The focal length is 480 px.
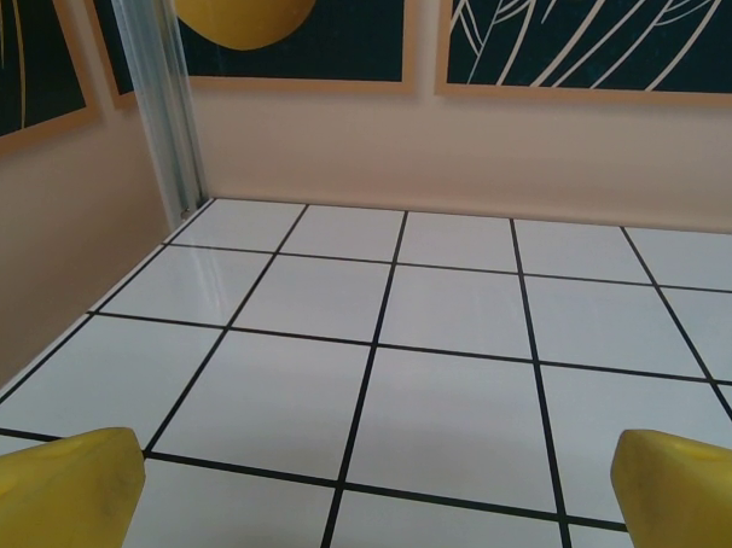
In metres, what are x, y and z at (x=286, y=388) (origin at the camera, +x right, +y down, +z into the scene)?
(-0.045, 0.066, 0.275)

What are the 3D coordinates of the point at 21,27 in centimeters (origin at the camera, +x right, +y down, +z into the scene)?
(-24.4, -17.5, 34.0)

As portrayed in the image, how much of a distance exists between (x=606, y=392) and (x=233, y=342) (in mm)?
227

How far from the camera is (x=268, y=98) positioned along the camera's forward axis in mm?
482

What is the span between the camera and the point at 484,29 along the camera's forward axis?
416mm

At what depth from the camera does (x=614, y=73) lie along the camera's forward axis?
1.357ft

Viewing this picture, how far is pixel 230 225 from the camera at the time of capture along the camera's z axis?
1.475 feet

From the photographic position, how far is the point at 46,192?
363 mm

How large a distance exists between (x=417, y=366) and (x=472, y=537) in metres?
0.105

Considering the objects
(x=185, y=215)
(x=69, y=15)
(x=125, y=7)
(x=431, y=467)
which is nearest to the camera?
(x=431, y=467)

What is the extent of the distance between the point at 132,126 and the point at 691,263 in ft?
1.684

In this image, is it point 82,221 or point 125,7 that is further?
point 125,7

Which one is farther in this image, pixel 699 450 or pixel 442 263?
pixel 442 263

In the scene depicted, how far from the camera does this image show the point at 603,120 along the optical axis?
0.435m

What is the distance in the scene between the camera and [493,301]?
1.126 ft

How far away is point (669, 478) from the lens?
78mm

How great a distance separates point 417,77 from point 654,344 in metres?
0.303

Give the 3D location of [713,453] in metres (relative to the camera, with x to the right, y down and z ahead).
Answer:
(0.058, 0.030, 0.079)

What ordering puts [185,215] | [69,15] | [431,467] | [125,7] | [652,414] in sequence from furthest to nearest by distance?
[185,215] > [125,7] > [69,15] > [652,414] > [431,467]

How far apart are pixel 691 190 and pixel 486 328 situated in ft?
0.961

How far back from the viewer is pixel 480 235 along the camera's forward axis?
1.395ft

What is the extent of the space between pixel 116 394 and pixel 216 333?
0.069 metres

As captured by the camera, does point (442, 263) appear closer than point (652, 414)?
No
